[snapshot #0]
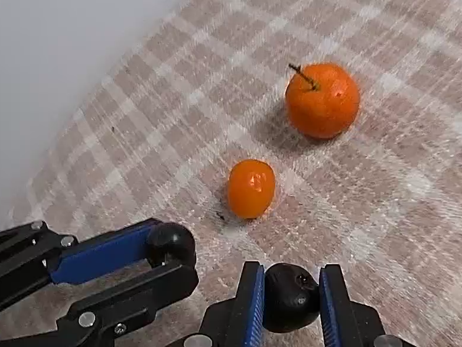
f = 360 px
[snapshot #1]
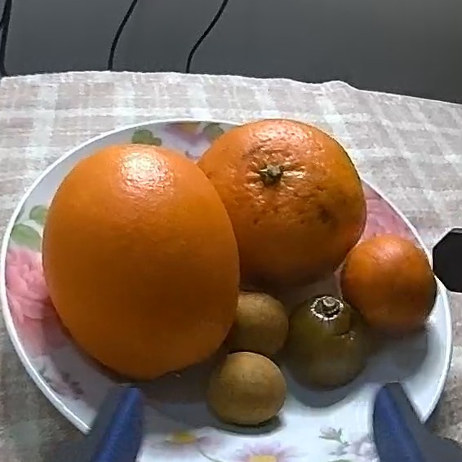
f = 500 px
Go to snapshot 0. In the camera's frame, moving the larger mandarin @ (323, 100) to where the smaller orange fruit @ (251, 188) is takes 3.3 centimeters left, 4.0 centimeters down and 0.6 centimeters forward.
